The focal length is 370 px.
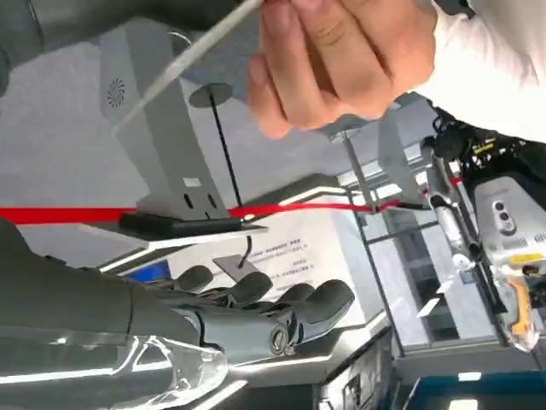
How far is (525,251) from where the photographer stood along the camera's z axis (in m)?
1.408

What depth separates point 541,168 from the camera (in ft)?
4.792

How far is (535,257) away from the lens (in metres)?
1.397

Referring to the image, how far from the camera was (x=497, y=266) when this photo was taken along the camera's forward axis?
148.4cm

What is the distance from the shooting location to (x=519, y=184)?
145.5 cm
